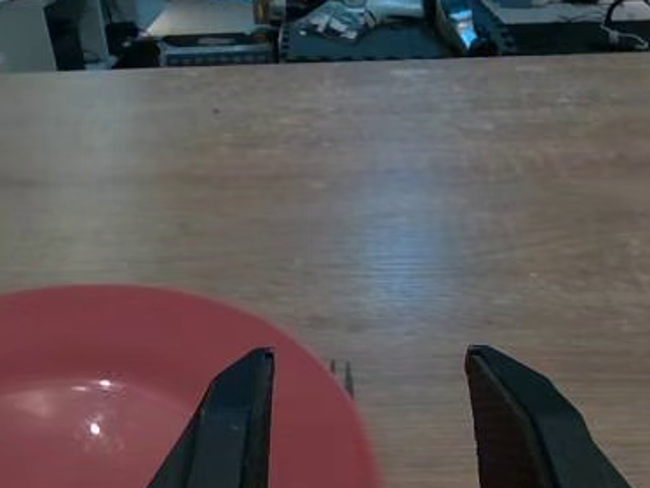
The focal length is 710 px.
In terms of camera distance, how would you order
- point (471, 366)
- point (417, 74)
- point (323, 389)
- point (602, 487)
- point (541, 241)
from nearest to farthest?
point (602, 487)
point (471, 366)
point (323, 389)
point (541, 241)
point (417, 74)

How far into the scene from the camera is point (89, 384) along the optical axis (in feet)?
0.74

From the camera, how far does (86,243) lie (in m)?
0.31

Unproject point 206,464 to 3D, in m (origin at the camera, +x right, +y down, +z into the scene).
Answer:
(-0.013, 0.024, 0.075)

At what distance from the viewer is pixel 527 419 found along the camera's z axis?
3.22 inches

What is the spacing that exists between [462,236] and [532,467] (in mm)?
238

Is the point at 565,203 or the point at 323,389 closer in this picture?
the point at 323,389

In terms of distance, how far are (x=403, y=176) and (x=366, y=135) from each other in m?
0.06

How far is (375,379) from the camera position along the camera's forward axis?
0.746 feet

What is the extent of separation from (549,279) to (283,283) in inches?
4.08

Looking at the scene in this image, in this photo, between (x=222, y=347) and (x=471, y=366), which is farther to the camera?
(x=222, y=347)

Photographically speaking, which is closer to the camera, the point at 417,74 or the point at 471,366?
the point at 471,366

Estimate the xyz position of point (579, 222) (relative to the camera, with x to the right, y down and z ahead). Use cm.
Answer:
(11.1, -0.9, 31.9)

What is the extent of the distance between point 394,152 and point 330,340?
174mm

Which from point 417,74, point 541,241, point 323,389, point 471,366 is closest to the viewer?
point 471,366

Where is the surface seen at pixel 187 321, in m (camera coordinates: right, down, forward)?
(-0.046, 0.026, 0.235)

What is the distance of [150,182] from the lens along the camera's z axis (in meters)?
0.37

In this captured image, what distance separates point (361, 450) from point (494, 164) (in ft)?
0.77

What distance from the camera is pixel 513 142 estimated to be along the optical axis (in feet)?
1.31

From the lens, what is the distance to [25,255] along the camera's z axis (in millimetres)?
305

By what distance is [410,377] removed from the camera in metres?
0.23

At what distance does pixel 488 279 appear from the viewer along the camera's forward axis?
0.923 ft

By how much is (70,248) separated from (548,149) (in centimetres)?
25.1
